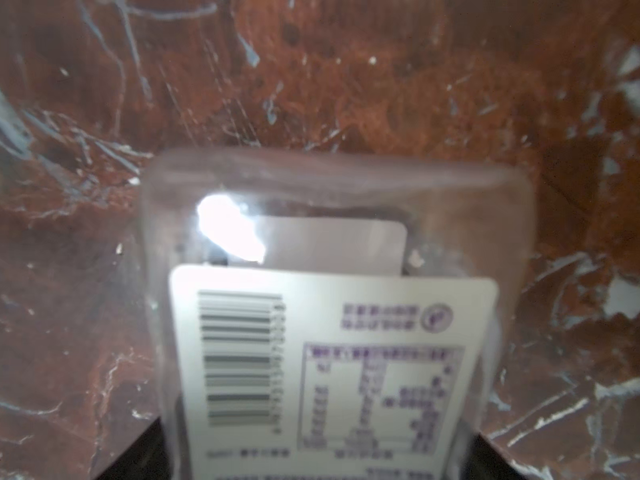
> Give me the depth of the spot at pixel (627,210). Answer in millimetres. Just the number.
88
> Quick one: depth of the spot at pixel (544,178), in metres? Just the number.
0.083
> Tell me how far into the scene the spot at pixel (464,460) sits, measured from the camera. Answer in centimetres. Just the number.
6.5
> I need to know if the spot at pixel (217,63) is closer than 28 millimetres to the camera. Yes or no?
No
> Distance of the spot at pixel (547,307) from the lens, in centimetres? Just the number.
9.7
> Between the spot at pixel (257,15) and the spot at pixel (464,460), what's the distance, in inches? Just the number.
4.4
